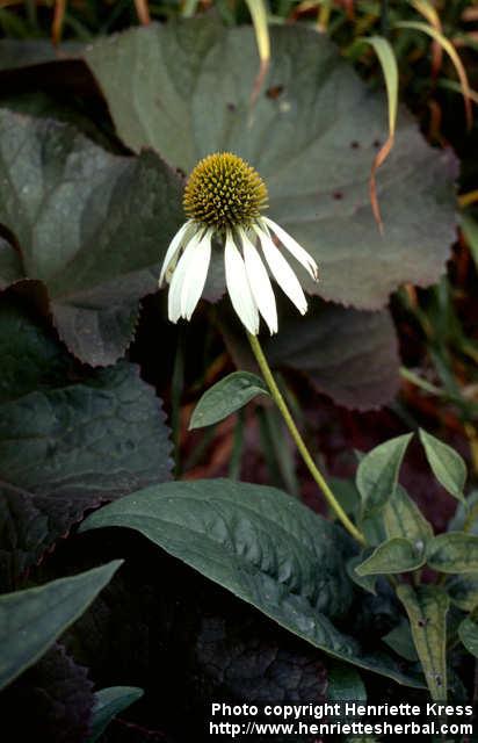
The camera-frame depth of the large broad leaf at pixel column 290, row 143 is 67.1 cm.
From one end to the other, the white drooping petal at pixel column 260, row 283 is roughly 4.0 cm.
